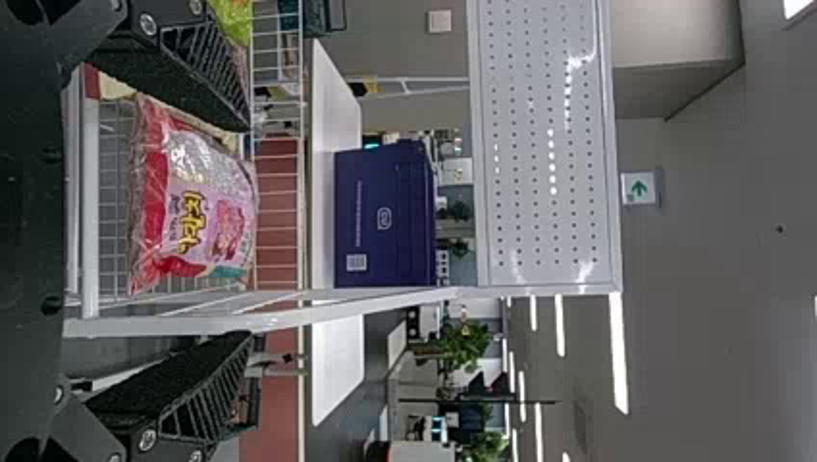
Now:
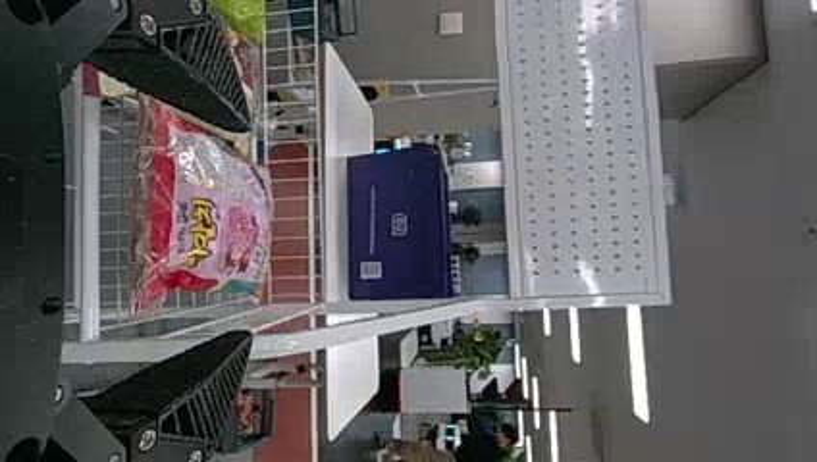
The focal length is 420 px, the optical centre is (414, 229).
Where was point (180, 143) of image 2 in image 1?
[172, 141]
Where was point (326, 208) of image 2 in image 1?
[313, 202]
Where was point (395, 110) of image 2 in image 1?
[383, 107]
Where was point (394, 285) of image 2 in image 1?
[377, 277]
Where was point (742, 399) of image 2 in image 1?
[715, 390]
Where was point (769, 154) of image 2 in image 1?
[744, 155]
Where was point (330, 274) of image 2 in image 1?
[316, 264]
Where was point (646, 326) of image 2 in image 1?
[626, 318]
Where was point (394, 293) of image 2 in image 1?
[376, 283]
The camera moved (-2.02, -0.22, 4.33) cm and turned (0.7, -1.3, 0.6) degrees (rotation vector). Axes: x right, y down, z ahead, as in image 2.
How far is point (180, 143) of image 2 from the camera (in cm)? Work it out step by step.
Same point in image 1: (172, 141)
Lens distortion: small
Without the rotation = (172, 141) rotated by (-0.7, 1.3, -0.6) degrees = (184, 150)
Parallax in y = 150 − 143 = 7 px, too small to triangulate
Depth ≈ 37.9 cm
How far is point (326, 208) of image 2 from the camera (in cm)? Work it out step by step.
Same point in image 1: (313, 202)
Lens distortion: small
Without the rotation = (313, 202) rotated by (-0.7, 1.3, -0.6) degrees = (323, 208)
Parallax in x = 323 − 326 = -3 px, too small to triangulate
Depth ≈ 126.6 cm
